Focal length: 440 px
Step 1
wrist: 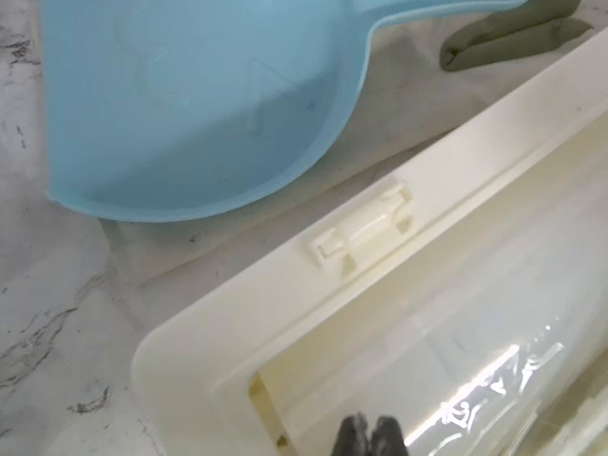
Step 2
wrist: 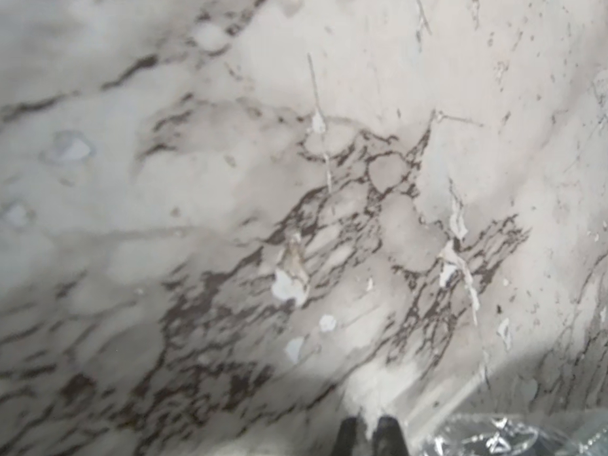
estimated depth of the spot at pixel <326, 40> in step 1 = 17.7 centimeters
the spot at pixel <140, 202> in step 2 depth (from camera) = 7.6 centimeters
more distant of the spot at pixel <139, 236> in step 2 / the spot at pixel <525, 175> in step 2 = the spot at pixel <525, 175> in step 2
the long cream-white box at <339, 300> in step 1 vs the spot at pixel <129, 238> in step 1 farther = the spot at pixel <129, 238> in step 1
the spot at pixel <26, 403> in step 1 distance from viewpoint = 17.8 centimeters
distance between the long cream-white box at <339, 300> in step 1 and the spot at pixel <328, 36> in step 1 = 11.7 centimeters
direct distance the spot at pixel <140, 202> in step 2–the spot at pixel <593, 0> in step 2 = 19.0 centimeters
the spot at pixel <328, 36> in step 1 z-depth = 17.6 centimeters
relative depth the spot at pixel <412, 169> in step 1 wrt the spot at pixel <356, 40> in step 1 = -6.7 centimeters
